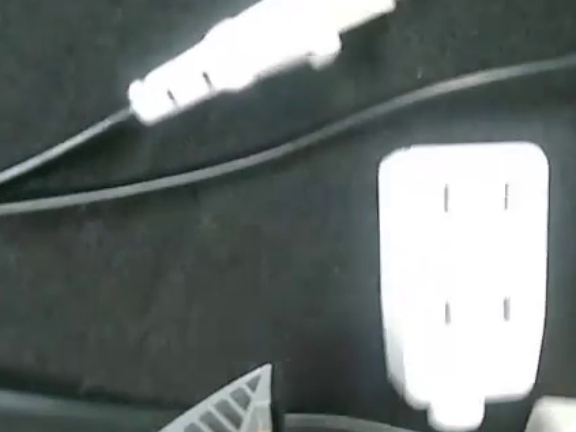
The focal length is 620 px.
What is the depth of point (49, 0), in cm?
11.3
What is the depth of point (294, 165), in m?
0.126
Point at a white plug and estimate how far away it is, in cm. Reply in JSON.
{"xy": [463, 207], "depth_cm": 11.5}
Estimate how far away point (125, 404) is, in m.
0.134
